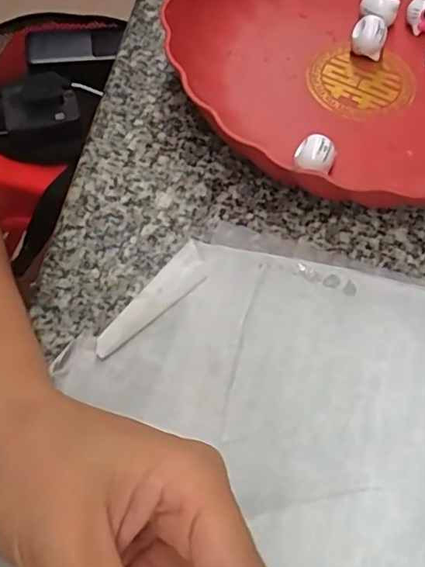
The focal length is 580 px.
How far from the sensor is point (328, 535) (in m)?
0.24

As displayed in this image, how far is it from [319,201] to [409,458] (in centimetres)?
13.9

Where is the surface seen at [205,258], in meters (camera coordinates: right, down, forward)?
(-0.003, -0.014, 0.293)

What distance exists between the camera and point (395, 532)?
9.41 inches

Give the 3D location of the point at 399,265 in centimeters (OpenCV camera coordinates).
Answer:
(9.9, -1.0, 29.9)

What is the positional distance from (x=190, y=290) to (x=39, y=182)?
423 millimetres

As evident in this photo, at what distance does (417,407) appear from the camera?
264 millimetres

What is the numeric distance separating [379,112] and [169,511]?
0.27 meters

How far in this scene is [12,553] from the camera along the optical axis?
16.2 cm

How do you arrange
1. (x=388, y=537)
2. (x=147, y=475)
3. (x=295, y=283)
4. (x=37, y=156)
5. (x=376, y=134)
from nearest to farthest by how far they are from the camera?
(x=147, y=475)
(x=388, y=537)
(x=295, y=283)
(x=376, y=134)
(x=37, y=156)

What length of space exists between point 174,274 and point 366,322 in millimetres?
97

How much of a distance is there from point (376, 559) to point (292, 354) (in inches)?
3.48

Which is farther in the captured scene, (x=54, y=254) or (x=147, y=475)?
(x=54, y=254)

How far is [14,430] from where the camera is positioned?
7.13 inches

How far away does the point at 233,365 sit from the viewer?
27.2cm

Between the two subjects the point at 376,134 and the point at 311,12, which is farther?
the point at 311,12

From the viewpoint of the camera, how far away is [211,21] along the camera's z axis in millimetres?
370

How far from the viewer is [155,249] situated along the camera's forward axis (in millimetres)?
303

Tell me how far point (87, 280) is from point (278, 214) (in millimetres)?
107

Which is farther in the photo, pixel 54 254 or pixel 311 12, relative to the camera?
pixel 311 12

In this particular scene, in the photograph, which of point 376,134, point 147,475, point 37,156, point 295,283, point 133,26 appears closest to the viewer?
point 147,475

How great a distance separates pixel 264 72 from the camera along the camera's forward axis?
1.171 ft

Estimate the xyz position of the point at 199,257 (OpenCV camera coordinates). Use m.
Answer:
(-0.006, -0.014, 0.291)
